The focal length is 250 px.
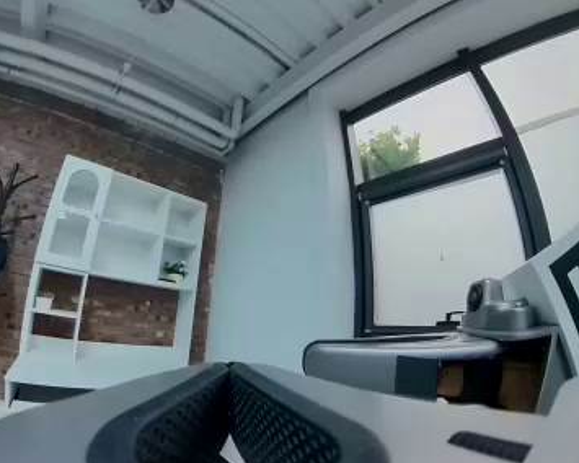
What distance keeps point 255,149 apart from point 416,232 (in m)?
1.47

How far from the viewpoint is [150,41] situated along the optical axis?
4.753 feet

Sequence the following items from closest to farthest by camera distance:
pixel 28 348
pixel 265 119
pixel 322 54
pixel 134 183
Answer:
pixel 28 348, pixel 134 183, pixel 322 54, pixel 265 119

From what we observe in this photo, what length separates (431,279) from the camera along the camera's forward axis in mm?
1291

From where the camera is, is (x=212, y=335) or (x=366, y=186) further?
(x=212, y=335)

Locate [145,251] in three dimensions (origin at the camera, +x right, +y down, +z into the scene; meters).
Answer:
(-1.043, 0.148, 1.599)

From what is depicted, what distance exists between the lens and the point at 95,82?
129.2cm

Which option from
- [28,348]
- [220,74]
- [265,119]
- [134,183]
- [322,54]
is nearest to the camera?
[28,348]

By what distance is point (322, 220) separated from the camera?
150.1cm

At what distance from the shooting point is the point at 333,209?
1476mm

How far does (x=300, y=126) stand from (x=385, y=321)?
1.46 metres

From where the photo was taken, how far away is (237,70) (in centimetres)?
185.5

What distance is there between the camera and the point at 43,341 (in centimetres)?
92.6

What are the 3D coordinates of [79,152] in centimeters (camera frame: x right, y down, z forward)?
(-154.2, -63.5, 138.6)

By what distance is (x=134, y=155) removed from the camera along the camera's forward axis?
174.4 centimetres

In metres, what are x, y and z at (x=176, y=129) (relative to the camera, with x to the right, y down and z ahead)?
(-0.933, -0.903, 1.897)

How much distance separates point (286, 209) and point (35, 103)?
2128 millimetres

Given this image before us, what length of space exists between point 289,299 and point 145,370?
0.96 metres

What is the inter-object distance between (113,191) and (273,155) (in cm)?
127.6

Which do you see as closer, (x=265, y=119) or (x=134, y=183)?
(x=134, y=183)

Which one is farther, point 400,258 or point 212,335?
point 212,335

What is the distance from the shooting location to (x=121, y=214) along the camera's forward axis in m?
1.51

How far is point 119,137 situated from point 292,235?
1.62 m
